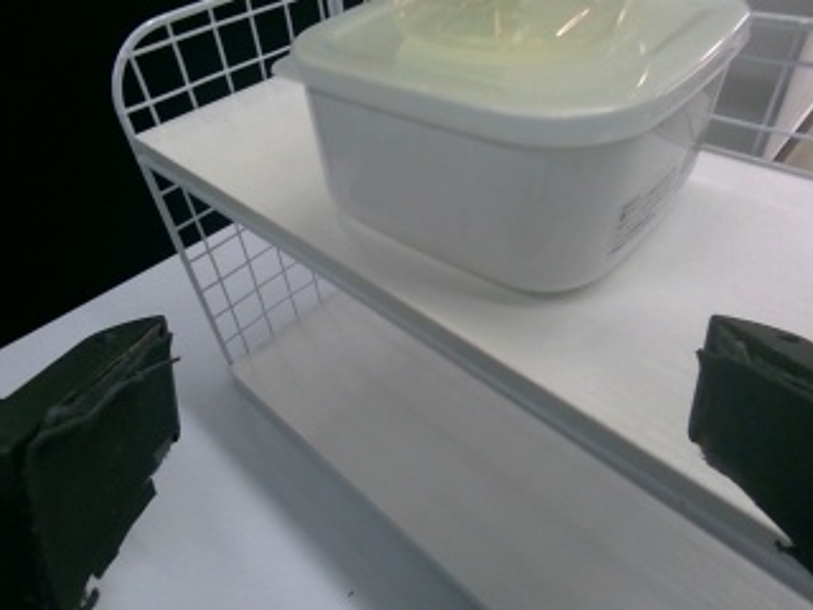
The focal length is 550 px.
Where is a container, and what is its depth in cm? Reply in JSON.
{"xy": [509, 153], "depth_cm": 13.9}
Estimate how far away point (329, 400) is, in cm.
38.7
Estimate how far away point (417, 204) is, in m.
0.18
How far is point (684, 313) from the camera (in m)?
0.16
